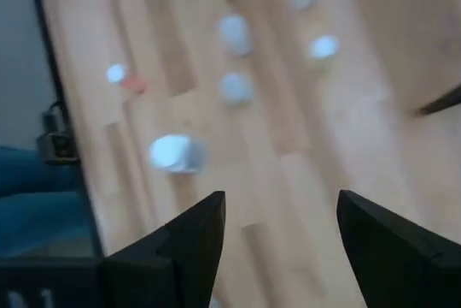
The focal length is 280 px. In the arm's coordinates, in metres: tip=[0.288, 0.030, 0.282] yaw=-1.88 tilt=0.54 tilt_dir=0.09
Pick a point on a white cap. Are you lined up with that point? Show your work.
White cap: at (324, 46)
Where the gripper would land: (312, 195)
Offset right in the picture ≈ 0.023 m
Offset up in the picture ≈ 0.183 m
Picture right, in the arm's axes = (cos(yaw), sin(yaw)) = (cos(-1.88), sin(-1.88)) = (-0.304, -0.953)
Picture up, in the arm's axes = (-sin(yaw), cos(yaw)) = (0.953, -0.304)
Move = offset right * picture right + offset up * picture up = 0.023 * (-0.304, -0.953) + 0.183 * (0.953, -0.304) = (0.167, -0.078) m
Target = tip + move = (0.288, 0.030) + (0.167, -0.078) = (0.455, -0.048) m
Length of the move = sqrt(0.167^2 + (-0.078)^2) = 0.184 m
Lined up (within 0.02 m)? 0.184 >= 0.02, so no
